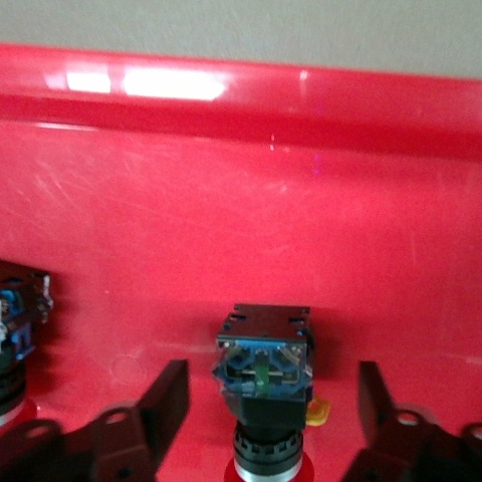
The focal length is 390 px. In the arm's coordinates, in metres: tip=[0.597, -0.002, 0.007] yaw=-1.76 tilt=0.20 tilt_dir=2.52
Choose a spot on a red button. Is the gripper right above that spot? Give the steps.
Red button: at (264, 377)
Spot straight below the gripper: (272, 392)
Gap right in the picture: about 0.000 m
Gap up in the picture: about 0.019 m
Picture right, in the arm's axes = (cos(yaw), sin(yaw)) = (cos(-1.76), sin(-1.76)) = (-0.188, -0.982)
Picture up, in the arm's axes = (-sin(yaw), cos(yaw)) = (0.982, -0.188)
Move = gap right * picture right + gap up * picture up = 0.000 * (-0.188, -0.982) + 0.019 * (0.982, -0.188) = (0.019, -0.004) m
Target = tip + move = (0.597, -0.002) + (0.019, -0.004) = (0.616, -0.006) m
Length of the move = sqrt(0.019^2 + (-0.004)^2) = 0.019 m
Lined up (within 0.02 m)? 0.019 < 0.02, so yes
